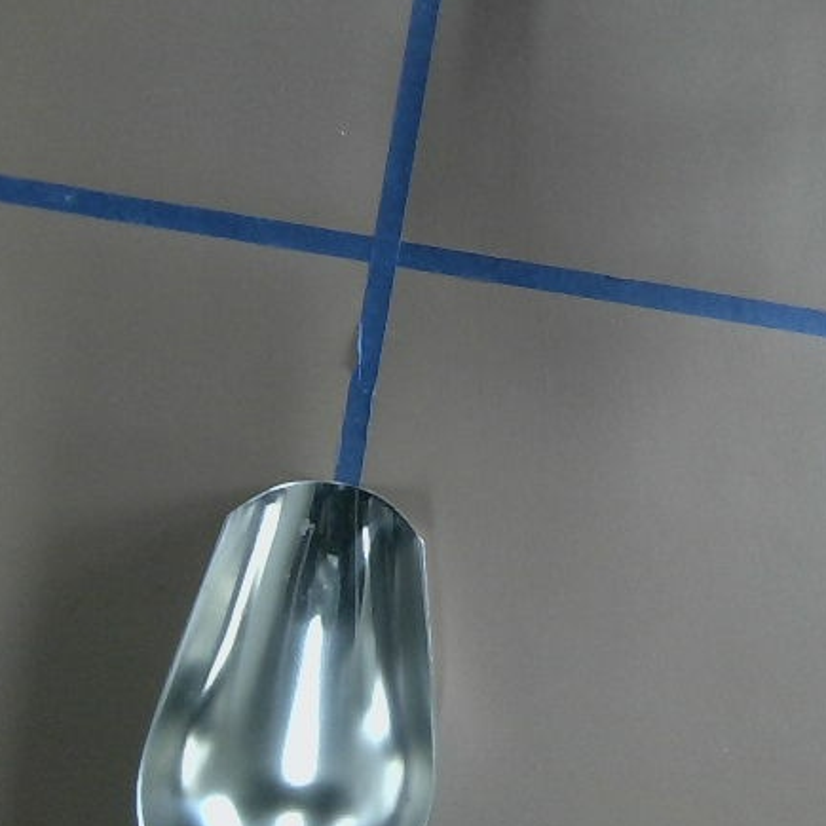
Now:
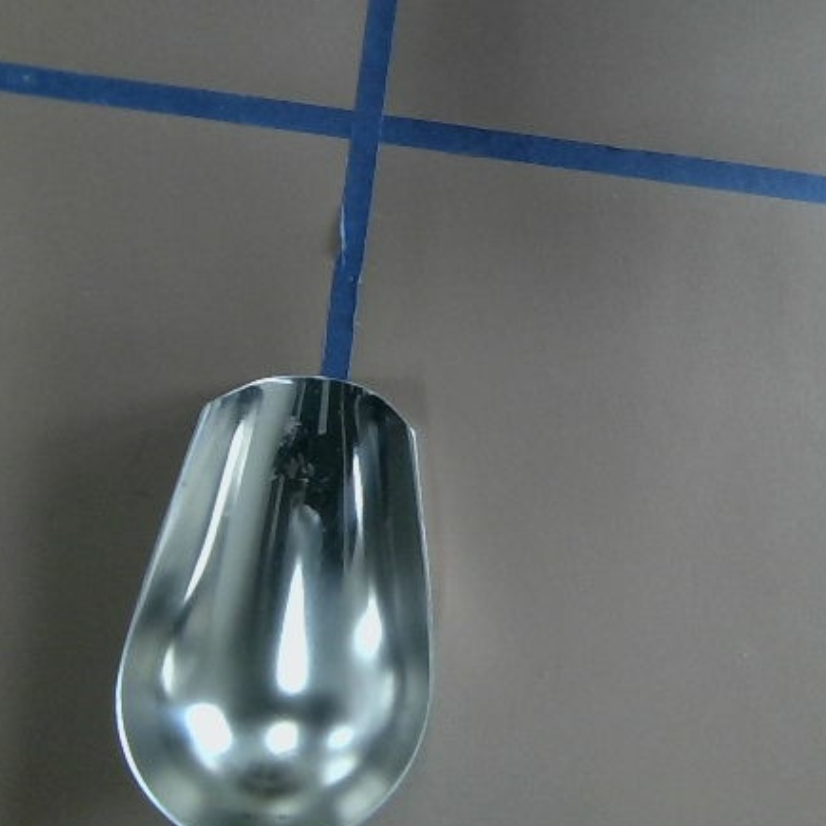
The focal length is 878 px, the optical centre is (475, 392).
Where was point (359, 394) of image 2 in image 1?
[371, 499]
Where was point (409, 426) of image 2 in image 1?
[416, 532]
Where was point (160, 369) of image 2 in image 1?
[184, 471]
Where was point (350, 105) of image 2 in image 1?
[370, 231]
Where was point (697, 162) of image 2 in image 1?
[688, 292]
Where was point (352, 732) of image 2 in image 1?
[355, 822]
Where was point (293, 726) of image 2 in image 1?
[300, 816]
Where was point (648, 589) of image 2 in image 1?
[635, 687]
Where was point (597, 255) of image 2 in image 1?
[594, 375]
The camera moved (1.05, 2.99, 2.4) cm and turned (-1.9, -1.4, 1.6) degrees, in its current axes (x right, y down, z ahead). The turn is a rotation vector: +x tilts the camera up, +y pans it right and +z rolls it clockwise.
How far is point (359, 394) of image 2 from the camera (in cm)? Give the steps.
Same point in image 1: (371, 499)
Lens distortion: small
Without the rotation = (371, 499) rotated by (1.9, 1.4, -1.6) degrees = (396, 472)
Shift in y = 472 - 394 = 78 px
Pixels from centre = 472 - 392 = 80 px
Depth = (focal length * move down - pixels from centre * move ahead) / shift = (878 * 2.99 - 80 * 2.4) / 78 = (2625.22 - 192) / 78 = 2433.22 / 78 = 31.2 cm
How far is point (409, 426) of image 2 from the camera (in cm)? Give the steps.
Same point in image 1: (416, 532)
Lens distortion: small
Without the rotation = (416, 532) rotated by (1.9, 1.4, -1.6) degrees = (441, 503)
Shift in y = 503 - 426 = 77 px
Pixels from centre = 503 - 392 = 111 px
Depth = (focal length * move down - pixels from centre * move ahead) / shift = (878 * 2.99 - 111 * 2.4) / 77 = (2625.22 - 266.4) / 77 = 2358.82 / 77 = 30.6 cm
